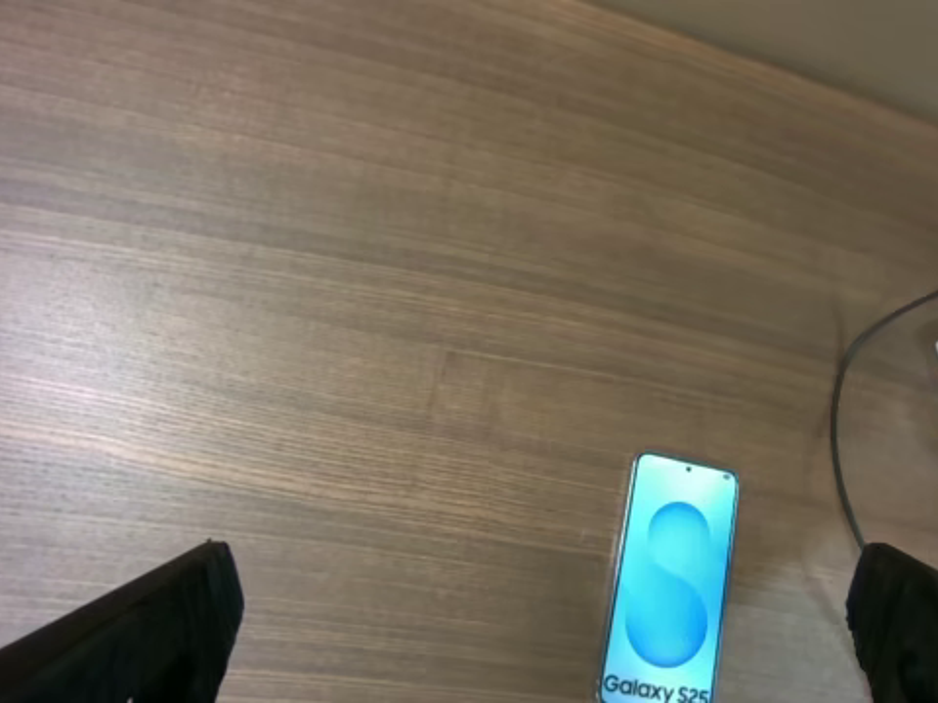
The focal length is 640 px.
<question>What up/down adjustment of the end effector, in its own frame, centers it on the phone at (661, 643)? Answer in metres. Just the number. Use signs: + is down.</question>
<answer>0.24</answer>
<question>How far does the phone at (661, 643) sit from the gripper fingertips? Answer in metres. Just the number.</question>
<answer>0.31</answer>
